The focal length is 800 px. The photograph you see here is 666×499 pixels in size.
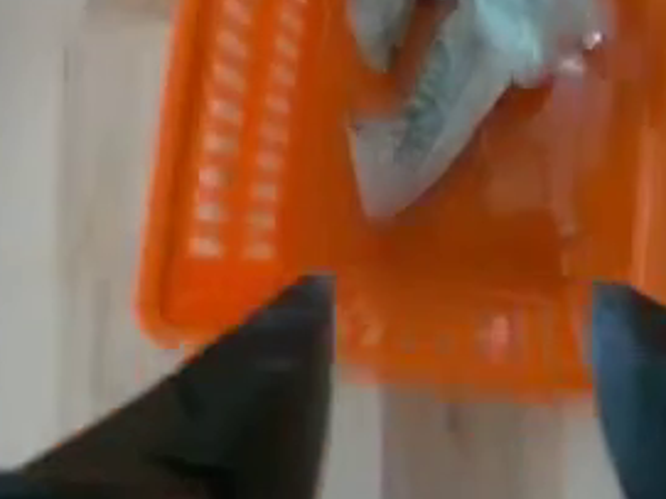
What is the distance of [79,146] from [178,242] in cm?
7.9

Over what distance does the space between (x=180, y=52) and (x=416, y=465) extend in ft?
0.369

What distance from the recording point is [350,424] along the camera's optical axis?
202mm

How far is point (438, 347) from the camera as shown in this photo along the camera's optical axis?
15.2 centimetres

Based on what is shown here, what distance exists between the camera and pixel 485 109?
184 mm

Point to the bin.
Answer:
[475,288]

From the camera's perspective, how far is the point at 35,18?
0.222 metres

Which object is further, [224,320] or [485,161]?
[485,161]

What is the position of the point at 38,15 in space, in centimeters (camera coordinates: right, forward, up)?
(-8.1, 22.2, 6.5)

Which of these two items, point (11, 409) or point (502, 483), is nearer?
point (502, 483)

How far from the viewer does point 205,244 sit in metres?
0.164

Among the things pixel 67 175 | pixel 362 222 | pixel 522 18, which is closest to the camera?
pixel 522 18

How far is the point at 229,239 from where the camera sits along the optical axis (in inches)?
6.77

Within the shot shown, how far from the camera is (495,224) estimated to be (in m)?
0.191

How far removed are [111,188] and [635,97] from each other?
0.449ft

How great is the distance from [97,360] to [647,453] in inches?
6.27

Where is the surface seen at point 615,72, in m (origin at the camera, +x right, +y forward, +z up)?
(0.070, 0.188, 0.043)

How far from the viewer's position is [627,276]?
0.186 metres
